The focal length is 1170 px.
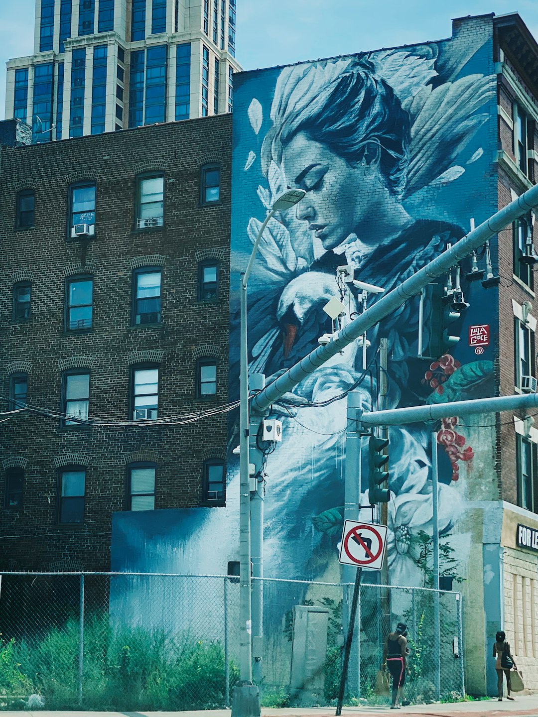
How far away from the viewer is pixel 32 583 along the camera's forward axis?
3869cm

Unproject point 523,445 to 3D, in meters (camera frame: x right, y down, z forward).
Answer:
(7.98, 2.74, 36.66)

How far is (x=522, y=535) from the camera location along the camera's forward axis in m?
35.2

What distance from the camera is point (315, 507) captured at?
36.0 m

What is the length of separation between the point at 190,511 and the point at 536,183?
15683mm

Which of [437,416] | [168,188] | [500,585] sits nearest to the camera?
[437,416]

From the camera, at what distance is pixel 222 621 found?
3322 cm

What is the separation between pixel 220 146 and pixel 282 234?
163 inches

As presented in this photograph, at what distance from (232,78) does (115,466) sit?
1429 cm

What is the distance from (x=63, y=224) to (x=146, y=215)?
3.30 meters

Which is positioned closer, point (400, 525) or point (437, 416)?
point (437, 416)

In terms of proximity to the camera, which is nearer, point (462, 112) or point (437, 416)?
point (437, 416)

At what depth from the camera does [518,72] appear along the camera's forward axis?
38.5 metres

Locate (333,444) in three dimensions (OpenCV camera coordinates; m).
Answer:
(2.00, 2.68, 36.47)

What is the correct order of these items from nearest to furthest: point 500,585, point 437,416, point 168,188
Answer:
point 437,416
point 500,585
point 168,188

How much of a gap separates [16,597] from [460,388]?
16097 mm

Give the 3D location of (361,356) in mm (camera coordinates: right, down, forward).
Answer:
(2919, -55, 36688)

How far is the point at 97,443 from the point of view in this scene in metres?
39.9

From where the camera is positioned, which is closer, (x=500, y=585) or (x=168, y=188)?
(x=500, y=585)

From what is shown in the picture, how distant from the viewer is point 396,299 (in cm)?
1838

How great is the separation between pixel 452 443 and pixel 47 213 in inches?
693

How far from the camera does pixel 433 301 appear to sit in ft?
54.0

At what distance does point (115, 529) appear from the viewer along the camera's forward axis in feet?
124
